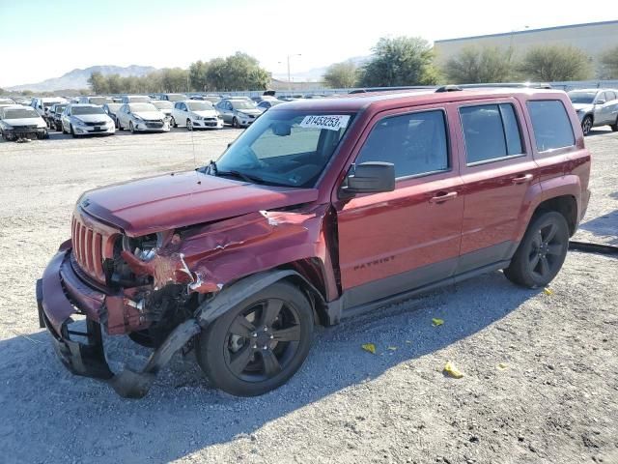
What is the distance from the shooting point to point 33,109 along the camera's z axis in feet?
81.0

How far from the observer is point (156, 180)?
162 inches

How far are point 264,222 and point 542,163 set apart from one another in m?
3.06

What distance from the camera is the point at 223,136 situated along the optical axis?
2403cm

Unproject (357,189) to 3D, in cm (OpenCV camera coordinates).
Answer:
(33, -29, 356)

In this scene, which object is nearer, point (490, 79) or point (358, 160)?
point (358, 160)

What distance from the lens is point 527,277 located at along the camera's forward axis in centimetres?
517

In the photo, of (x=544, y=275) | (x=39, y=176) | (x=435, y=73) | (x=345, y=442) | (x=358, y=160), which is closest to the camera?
(x=345, y=442)

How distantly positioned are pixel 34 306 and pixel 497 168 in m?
4.47

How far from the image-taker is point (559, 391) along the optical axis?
3.54 m

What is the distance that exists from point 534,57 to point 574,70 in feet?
13.1

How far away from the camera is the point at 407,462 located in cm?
288

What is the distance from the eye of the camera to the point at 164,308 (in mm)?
3203

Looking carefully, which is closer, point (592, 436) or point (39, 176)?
point (592, 436)

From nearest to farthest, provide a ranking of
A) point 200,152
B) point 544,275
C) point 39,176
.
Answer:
point 544,275 → point 39,176 → point 200,152

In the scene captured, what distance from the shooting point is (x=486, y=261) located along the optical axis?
4.78m

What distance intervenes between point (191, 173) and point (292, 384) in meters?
1.94

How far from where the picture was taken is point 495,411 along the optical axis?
334cm

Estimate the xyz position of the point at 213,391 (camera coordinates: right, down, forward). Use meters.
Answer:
(-0.65, 1.10, 3.57)

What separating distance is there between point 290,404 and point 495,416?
1315mm

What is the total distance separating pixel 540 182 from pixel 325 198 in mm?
2460

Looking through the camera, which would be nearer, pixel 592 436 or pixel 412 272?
pixel 592 436

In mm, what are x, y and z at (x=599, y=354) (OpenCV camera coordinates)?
(2245, 945, 4027)
